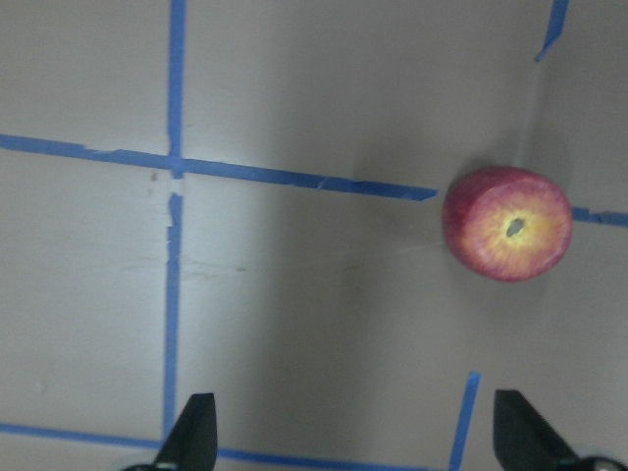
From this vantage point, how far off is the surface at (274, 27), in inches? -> 11.8in
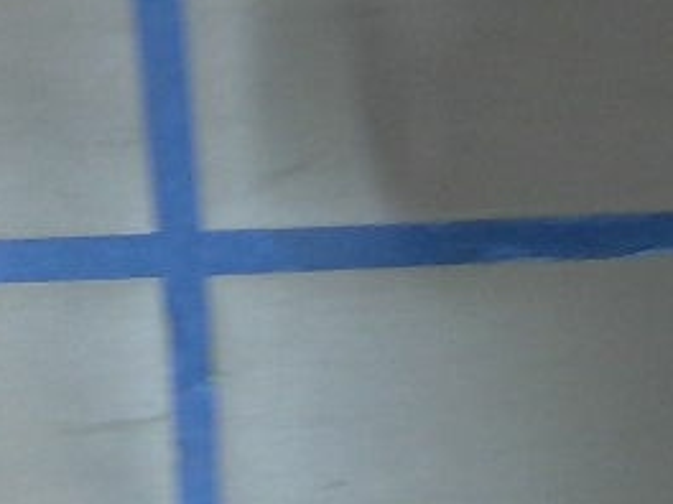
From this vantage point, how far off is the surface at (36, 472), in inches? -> 10.8in
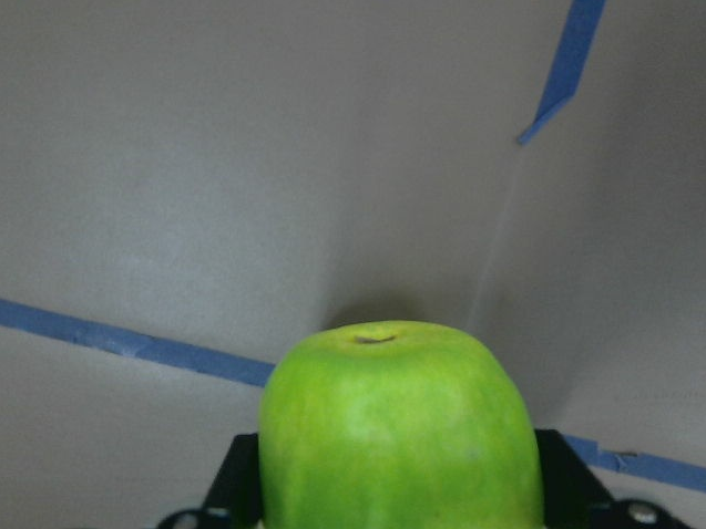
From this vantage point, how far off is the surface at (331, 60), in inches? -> 6.5in
